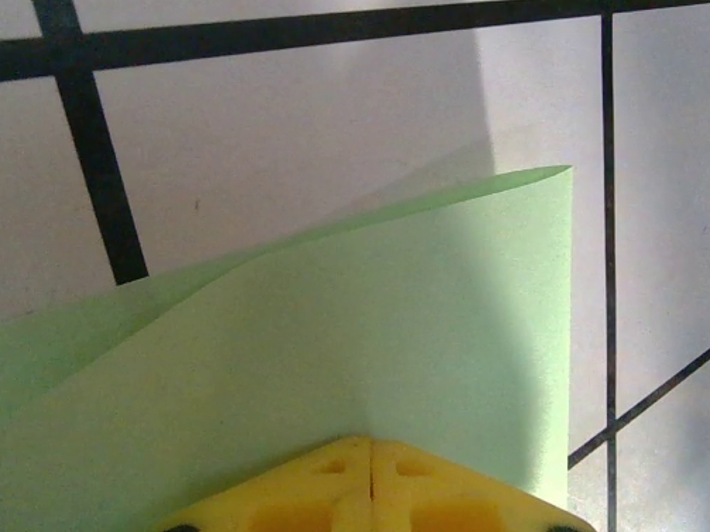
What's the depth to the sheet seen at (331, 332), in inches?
The camera is 3.3 inches from the sheet seen at (331, 332).
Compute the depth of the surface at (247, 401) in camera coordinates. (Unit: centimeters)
Roughly 7.9 centimeters from the viewpoint.
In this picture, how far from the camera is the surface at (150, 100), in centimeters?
Around 6.6 centimeters.
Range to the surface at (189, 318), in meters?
It's about 0.073 meters away.
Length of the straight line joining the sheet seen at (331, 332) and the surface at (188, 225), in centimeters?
2.7 centimeters
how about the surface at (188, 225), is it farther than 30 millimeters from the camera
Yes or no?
yes
